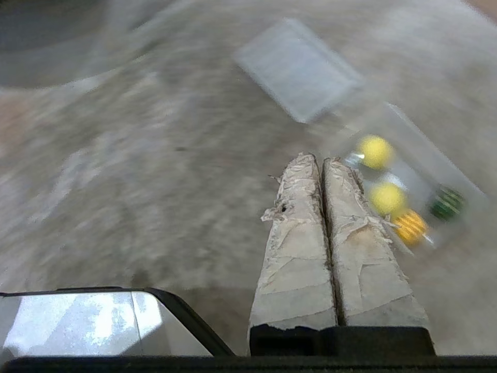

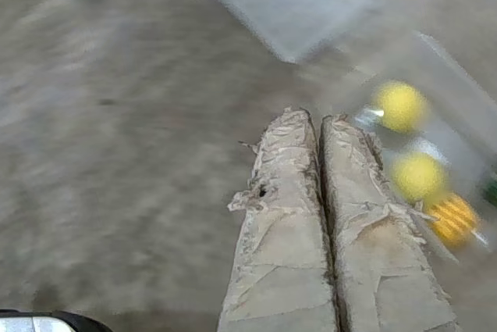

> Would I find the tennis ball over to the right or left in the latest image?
right
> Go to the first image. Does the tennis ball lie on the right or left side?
right
